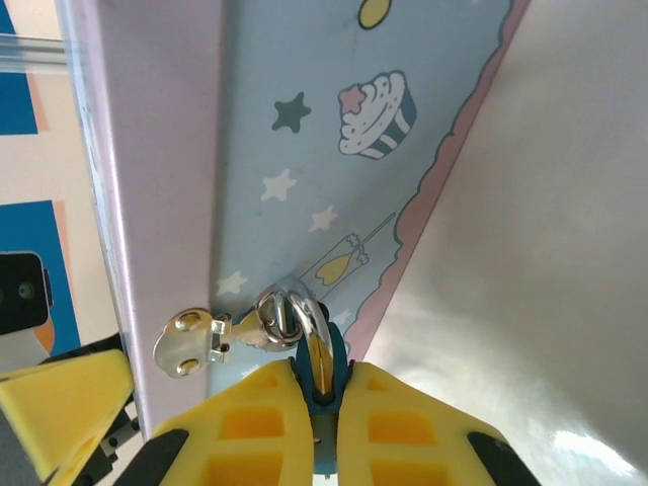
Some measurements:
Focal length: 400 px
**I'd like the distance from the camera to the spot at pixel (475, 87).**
8.3 cm

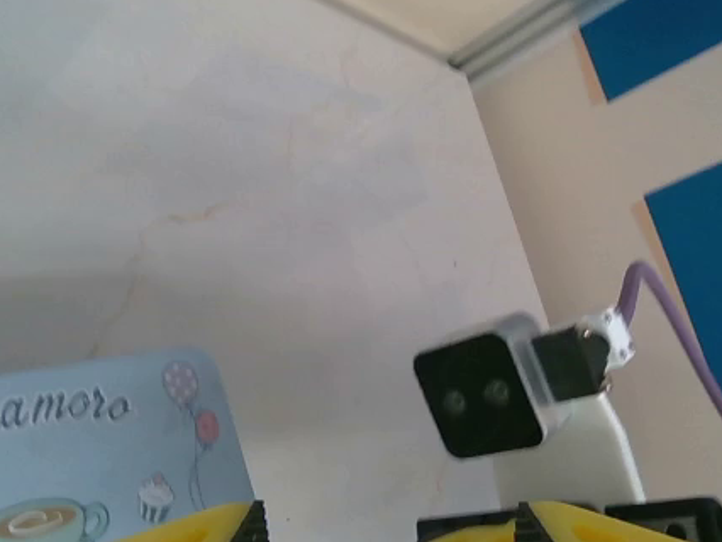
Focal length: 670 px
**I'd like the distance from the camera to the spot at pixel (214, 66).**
45.6 cm

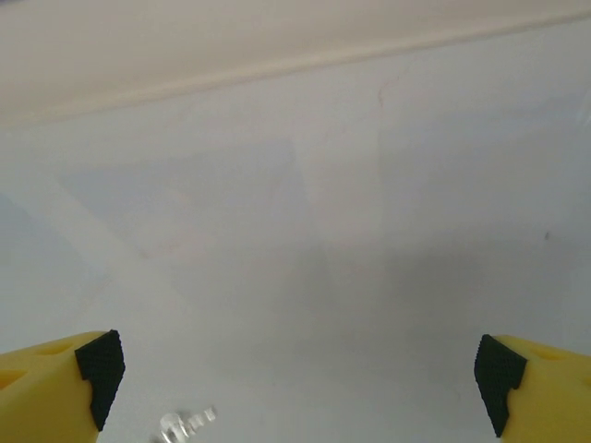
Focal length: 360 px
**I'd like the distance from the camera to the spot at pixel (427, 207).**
25.7 cm

